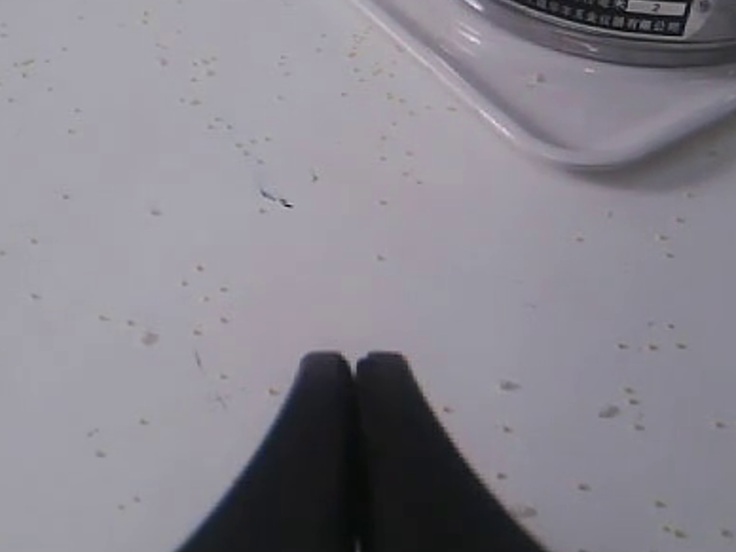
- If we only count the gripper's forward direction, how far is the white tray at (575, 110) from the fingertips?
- roughly 22.9 cm
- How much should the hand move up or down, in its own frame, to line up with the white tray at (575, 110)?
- down 2.8 cm
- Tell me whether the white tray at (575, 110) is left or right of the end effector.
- right
